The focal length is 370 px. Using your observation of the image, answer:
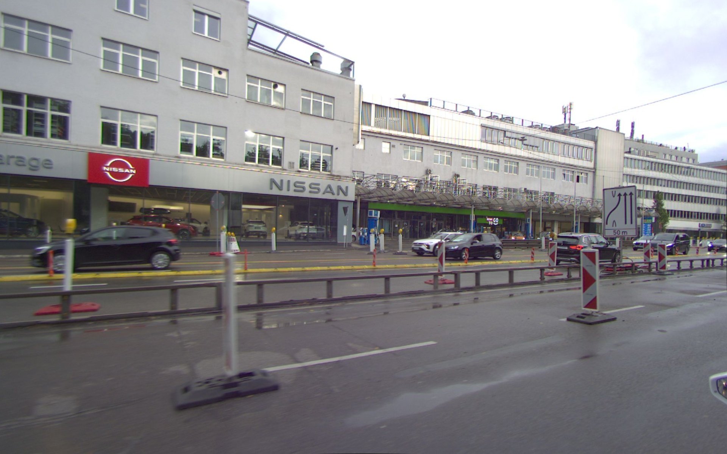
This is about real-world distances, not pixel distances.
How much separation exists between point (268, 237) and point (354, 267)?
1505 cm

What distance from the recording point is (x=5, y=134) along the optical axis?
63.8 feet

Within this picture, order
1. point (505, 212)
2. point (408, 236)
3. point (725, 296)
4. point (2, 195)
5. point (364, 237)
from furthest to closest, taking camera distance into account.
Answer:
1. point (505, 212)
2. point (408, 236)
3. point (364, 237)
4. point (2, 195)
5. point (725, 296)

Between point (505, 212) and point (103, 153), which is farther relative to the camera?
point (505, 212)

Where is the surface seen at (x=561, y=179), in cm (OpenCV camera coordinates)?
(3191, -795, 6089)

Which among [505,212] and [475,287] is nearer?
[475,287]

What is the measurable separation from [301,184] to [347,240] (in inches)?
241

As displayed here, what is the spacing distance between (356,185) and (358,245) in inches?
275

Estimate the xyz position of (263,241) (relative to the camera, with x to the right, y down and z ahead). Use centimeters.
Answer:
(-756, 82, 2739)

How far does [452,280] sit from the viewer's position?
10066 millimetres

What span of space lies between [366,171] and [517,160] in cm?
2581

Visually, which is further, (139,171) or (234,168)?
(234,168)

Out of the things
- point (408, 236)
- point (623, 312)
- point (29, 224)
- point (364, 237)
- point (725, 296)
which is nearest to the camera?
point (623, 312)

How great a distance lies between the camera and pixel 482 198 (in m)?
41.2

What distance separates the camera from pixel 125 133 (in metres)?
24.6

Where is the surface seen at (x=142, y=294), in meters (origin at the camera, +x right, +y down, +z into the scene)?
(-4.76, 1.33, 7.94)

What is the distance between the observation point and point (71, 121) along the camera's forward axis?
826 inches

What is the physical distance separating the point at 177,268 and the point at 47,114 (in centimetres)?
1649

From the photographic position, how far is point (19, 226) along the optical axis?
1985 centimetres

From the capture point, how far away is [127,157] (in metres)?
22.2

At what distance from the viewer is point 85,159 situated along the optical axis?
21.2 m

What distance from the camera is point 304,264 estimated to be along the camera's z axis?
13582 millimetres

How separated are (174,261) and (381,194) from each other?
25686 millimetres
